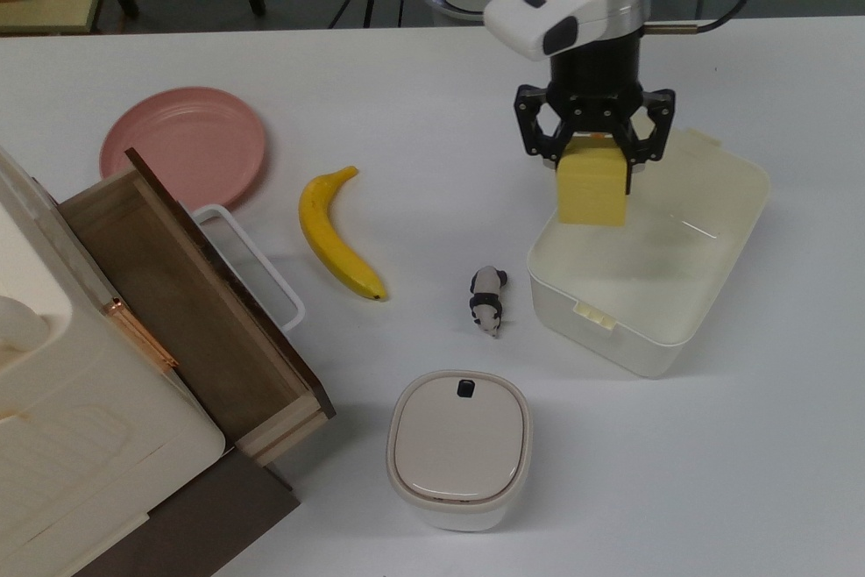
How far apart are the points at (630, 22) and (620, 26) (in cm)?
1.0
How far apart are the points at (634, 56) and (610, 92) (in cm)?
3.4
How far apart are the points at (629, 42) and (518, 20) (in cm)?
9.9
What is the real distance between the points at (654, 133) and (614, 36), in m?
0.098
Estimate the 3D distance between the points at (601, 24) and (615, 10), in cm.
1.4
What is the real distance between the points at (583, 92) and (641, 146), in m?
0.096
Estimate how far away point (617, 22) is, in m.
0.584
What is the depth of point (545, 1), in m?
0.567
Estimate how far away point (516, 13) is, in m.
0.568
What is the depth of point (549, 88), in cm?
67.1
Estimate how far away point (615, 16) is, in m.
0.580
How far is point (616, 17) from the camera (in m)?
0.581
